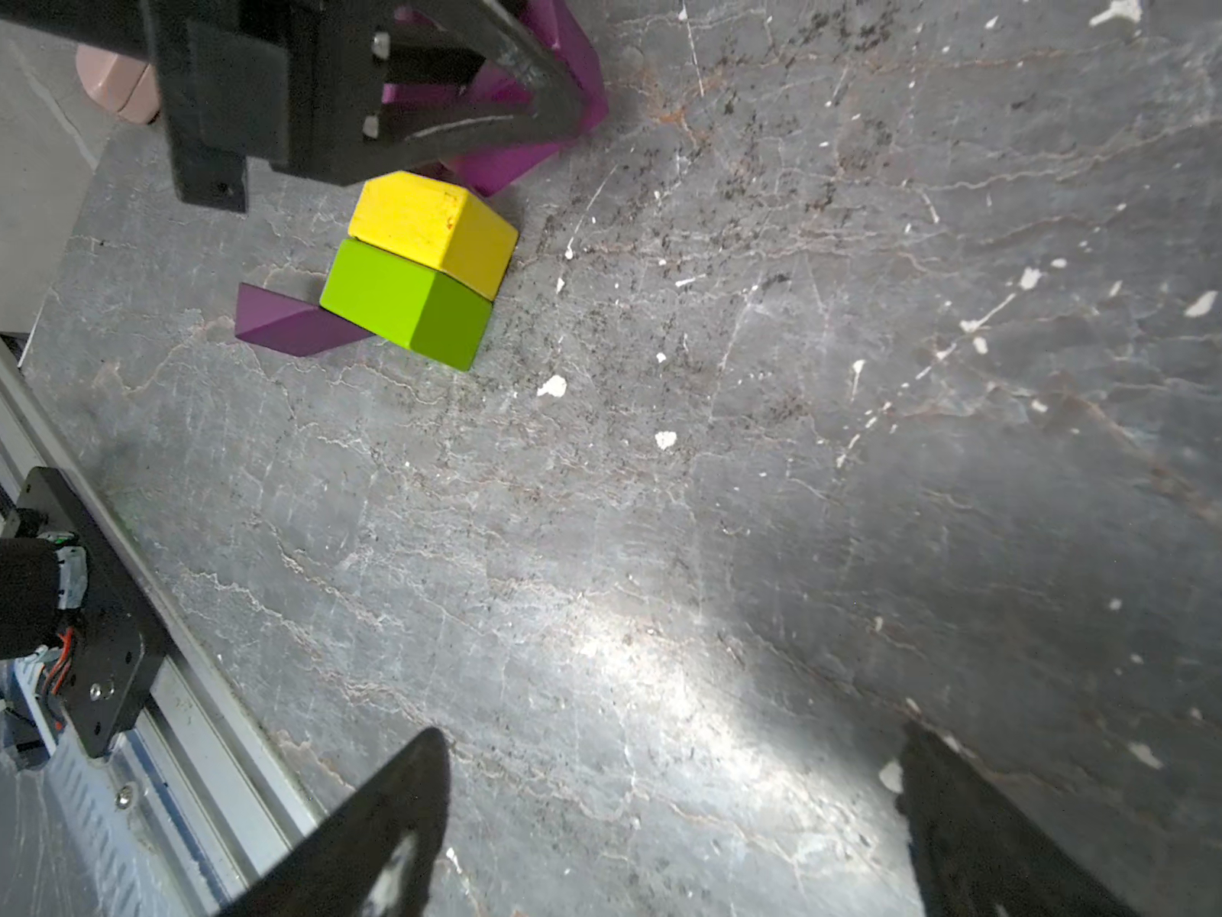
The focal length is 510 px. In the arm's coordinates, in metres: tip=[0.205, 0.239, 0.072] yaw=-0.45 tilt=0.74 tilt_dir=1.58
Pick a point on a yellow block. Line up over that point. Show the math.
Yellow block: pixel (418, 218)
Spot straight below the gripper: (768, 681)
Gap right in the image ≈ -0.121 m
Gap up in the image ≈ 0.150 m
Image right, in the arm's axes = (cos(yaw), sin(yaw)) = (cos(-0.45), sin(-0.45)) = (0.900, -0.435)
Image up, in the arm's axes = (-sin(yaw), cos(yaw)) = (0.435, 0.900)
Move = gap right * image right + gap up * image up = -0.121 * (0.900, -0.435) + 0.150 * (0.435, 0.900) = (-0.044, 0.188) m
Target = tip + move = (0.205, 0.239) + (-0.044, 0.188) = (0.161, 0.427) m
Distance to move = sqrt((-0.044)^2 + 0.188^2) = 0.193 m
Lined up to begin with (within 0.02 m)? 0.193 >= 0.02, so no
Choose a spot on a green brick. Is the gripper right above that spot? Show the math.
Green brick: pixel (398, 297)
Spot straight below the gripper: (768, 681)
Gap right in the image ≈ -0.129 m
Gap up in the image ≈ 0.123 m
Image right, in the arm's axes = (cos(yaw), sin(yaw)) = (cos(-0.45), sin(-0.45)) = (0.900, -0.435)
Image up, in the arm's axes = (-sin(yaw), cos(yaw)) = (0.435, 0.900)
Move = gap right * image right + gap up * image up = -0.129 * (0.900, -0.435) + 0.123 * (0.435, 0.900) = (-0.063, 0.167) m
Target = tip + move = (0.205, 0.239) + (-0.063, 0.167) = (0.142, 0.406) m
Distance to move = sqrt((-0.063)^2 + 0.167^2) = 0.178 m
Lined up (within 0.02 m)? 0.178 >= 0.02, so no
